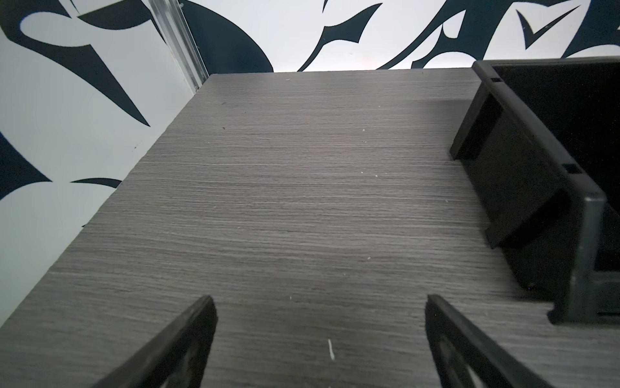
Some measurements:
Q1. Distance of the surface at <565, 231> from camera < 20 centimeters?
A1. Yes

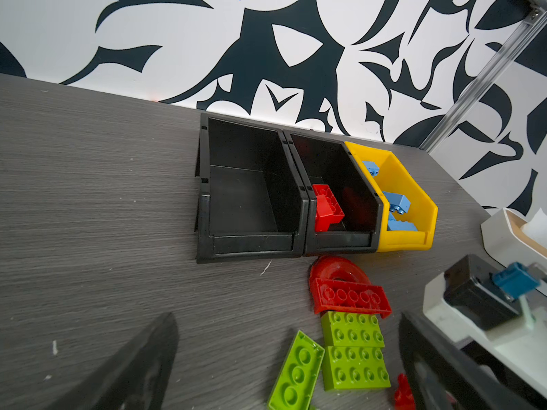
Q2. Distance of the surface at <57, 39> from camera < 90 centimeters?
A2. Yes

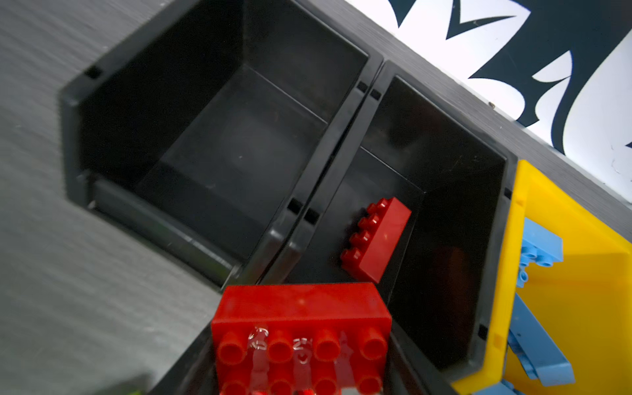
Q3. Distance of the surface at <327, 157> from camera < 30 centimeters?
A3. Yes

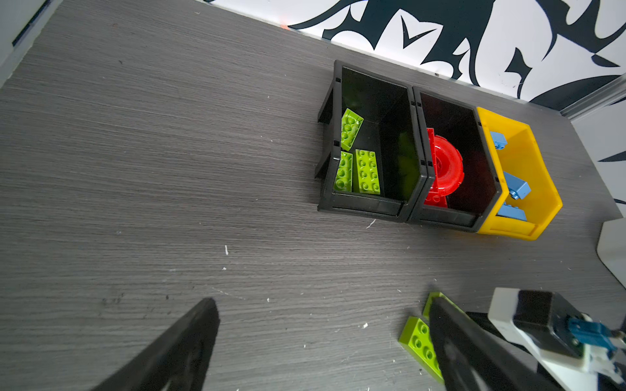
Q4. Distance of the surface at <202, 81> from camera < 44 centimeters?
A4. Yes

